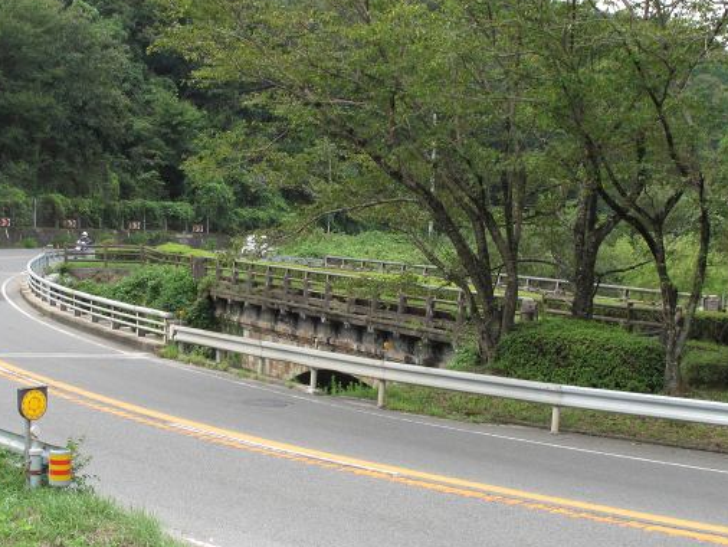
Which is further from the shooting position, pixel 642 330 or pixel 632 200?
pixel 642 330

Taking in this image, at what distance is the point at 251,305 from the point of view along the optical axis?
36290 millimetres

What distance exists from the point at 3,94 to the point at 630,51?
7114 centimetres

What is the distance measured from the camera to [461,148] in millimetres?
18301

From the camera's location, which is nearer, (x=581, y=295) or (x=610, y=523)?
(x=610, y=523)

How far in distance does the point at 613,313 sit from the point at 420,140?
37.7 feet

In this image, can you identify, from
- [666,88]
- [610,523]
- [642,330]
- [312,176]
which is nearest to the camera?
[610,523]

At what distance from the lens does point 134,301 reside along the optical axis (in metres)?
42.3

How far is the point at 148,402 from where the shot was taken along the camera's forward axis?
16.6m

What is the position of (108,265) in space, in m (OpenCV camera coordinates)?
(-13.88, -0.43, 51.78)

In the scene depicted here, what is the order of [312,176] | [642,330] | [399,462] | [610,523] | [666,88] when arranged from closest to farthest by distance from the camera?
1. [610,523]
2. [399,462]
3. [666,88]
4. [312,176]
5. [642,330]

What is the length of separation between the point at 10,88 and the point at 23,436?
76.1m

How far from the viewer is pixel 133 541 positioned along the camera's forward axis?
7.38 meters

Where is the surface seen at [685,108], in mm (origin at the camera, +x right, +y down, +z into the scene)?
(5598, -2869, 17010)

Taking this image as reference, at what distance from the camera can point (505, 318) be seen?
66.9ft

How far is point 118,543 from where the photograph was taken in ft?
24.0

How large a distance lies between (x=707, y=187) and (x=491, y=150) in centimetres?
408

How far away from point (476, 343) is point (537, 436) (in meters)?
7.46

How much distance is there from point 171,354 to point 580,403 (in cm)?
1257

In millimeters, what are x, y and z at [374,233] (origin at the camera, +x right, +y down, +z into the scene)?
(805, -2985, 72688)

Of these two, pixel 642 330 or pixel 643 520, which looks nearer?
pixel 643 520

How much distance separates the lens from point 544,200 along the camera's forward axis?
2101cm

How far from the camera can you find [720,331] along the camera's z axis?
2573 cm
